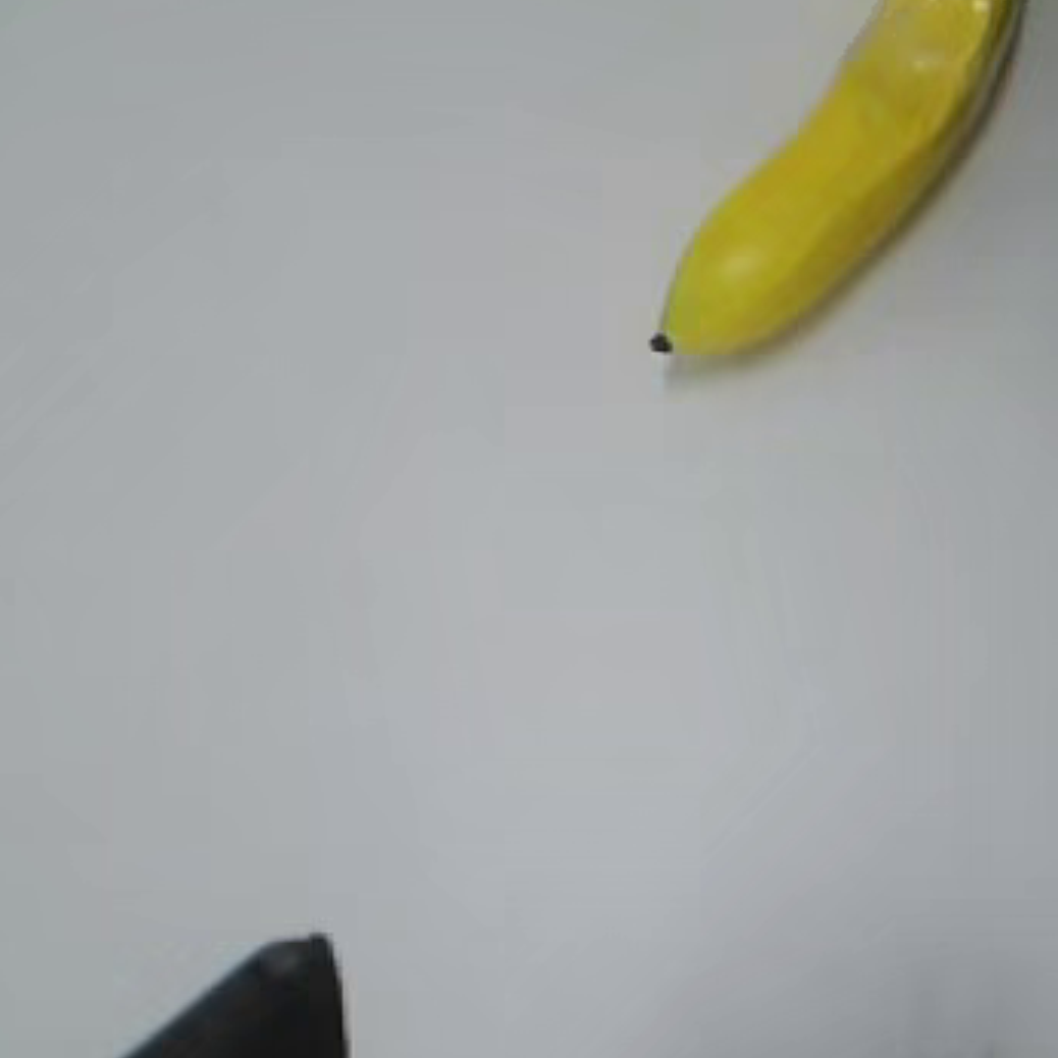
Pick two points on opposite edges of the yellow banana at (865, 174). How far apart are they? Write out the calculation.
Physical size ≈ 3.5 cm
Edges: (800, 126), (915, 212)
Size in the image = √((915 − 800)² + (212 − 126)²) = 144 px
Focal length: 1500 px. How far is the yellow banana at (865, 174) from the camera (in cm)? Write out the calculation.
Depth = focal length × physical size ÷ size in the image = 1500 × 3.5 ÷ 144 = 36.5 cm
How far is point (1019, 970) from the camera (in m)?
0.357
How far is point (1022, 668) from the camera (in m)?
0.370
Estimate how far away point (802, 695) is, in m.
0.372
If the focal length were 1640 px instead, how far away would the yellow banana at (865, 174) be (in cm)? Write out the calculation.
Depth = focal length × physical size ÷ size in the image = 1640 × 3.5 ÷ 144 = 39.9 cm
